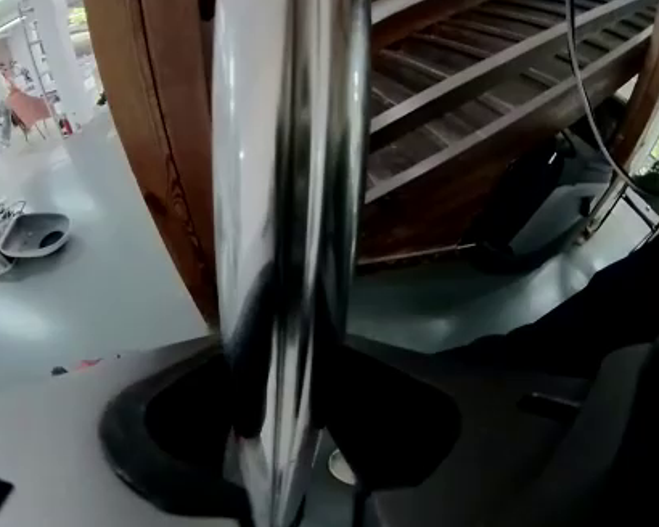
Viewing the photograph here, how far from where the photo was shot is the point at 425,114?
45.6 centimetres

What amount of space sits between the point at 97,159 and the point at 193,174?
6.991ft

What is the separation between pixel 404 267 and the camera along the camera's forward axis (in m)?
1.141

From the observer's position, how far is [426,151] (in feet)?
2.535

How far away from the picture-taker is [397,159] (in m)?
0.820

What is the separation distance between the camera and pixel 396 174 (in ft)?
2.550

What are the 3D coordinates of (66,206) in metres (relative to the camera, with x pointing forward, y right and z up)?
(1.028, -1.767, 0.309)

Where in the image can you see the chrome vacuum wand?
(283, 203)

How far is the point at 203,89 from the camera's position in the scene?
0.814 ft

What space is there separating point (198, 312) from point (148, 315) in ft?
0.698

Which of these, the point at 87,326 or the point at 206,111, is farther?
the point at 87,326

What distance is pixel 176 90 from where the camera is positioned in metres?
0.233

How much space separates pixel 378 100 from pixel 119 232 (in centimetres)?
152.1

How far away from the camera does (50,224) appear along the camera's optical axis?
2.703 ft

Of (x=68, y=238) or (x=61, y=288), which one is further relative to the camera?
(x=68, y=238)

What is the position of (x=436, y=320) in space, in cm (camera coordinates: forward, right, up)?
(104.3, 45.3, -24.7)

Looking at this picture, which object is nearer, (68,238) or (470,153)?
(470,153)

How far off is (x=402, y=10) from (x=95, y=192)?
1.942 meters
